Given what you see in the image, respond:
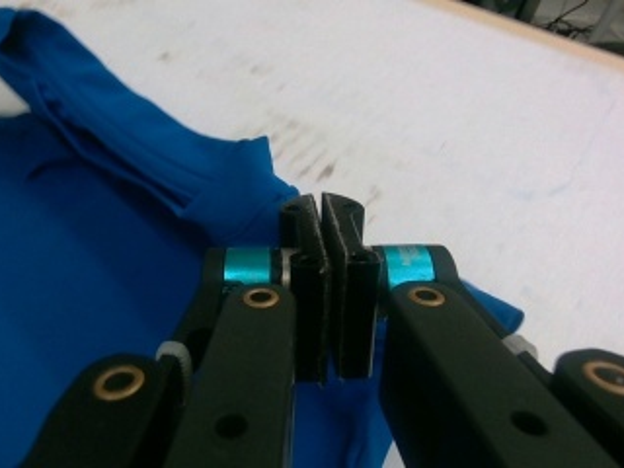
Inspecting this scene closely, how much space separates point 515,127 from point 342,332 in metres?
0.276

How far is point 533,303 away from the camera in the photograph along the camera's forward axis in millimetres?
218

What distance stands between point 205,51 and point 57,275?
228 mm

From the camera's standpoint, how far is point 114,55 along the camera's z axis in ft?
1.076

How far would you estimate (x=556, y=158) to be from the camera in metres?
0.292

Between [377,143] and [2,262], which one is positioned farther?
[377,143]

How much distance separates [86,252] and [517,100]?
317 millimetres

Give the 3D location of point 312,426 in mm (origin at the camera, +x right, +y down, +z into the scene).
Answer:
(0, 75, 165)

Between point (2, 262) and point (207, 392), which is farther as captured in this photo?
point (2, 262)

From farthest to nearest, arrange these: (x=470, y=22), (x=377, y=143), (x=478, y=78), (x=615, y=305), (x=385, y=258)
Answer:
(x=470, y=22) → (x=478, y=78) → (x=377, y=143) → (x=615, y=305) → (x=385, y=258)

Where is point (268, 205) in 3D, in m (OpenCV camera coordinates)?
(-0.017, -0.011, 0.163)

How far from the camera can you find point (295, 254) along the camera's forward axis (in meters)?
0.089

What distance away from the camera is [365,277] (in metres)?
0.086

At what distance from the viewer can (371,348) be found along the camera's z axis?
90mm

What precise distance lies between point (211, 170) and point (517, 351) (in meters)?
0.133

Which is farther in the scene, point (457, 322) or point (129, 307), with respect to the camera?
point (129, 307)

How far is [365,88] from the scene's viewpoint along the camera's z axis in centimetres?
32.6

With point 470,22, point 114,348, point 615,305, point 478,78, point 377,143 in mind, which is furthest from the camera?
point 470,22

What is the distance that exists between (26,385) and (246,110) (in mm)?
213

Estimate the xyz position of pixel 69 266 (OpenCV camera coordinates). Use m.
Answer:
(-0.120, 0.016, 0.198)

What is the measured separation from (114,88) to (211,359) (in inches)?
6.91

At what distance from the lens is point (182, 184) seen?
17.0 centimetres

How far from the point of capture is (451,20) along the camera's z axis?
0.413m
